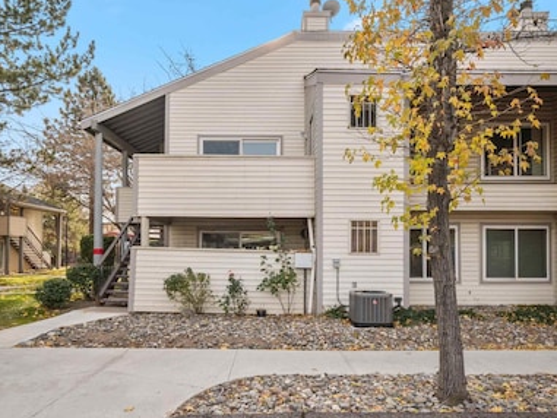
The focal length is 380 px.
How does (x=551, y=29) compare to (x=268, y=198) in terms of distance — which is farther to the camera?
(x=268, y=198)

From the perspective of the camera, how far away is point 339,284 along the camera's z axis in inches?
363

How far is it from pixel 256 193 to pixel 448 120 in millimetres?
6227

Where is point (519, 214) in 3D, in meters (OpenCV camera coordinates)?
(7.07, 0.19, 11.05)

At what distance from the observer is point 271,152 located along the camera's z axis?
11628 millimetres

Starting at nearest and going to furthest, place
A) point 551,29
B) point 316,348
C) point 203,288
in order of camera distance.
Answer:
point 551,29 < point 316,348 < point 203,288

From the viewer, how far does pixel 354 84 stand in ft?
31.6

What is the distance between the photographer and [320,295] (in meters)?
9.24

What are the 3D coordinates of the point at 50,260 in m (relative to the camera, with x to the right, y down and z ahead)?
(-18.56, 4.34, 30.71)

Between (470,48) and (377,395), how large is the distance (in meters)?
3.98

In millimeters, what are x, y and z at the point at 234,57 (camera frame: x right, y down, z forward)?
(-1311, -4514, 11912)

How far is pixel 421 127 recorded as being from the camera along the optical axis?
3943 millimetres

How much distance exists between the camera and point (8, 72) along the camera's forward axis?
993 centimetres

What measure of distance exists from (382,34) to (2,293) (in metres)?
16.3

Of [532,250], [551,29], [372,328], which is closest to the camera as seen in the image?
[551,29]

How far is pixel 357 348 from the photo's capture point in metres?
6.42

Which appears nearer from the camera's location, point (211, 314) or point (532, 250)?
point (211, 314)

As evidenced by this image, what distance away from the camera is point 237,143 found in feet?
38.2

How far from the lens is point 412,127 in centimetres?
406

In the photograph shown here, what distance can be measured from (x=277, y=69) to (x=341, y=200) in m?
4.95

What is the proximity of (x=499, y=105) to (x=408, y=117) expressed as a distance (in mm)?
8780

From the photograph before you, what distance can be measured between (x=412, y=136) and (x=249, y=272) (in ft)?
20.3

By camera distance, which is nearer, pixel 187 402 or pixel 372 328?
pixel 187 402
